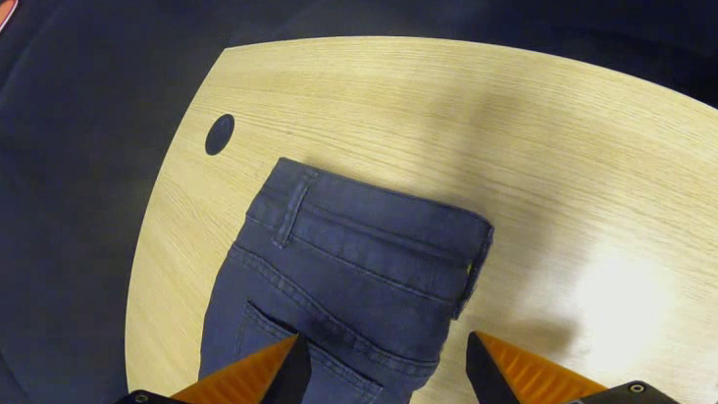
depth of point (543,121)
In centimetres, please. About 18.2 centimetres
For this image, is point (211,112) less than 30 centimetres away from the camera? No
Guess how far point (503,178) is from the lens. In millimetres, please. About 187 millimetres
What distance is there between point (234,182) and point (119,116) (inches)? About 9.6 inches
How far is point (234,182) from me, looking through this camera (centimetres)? About 31.5 centimetres
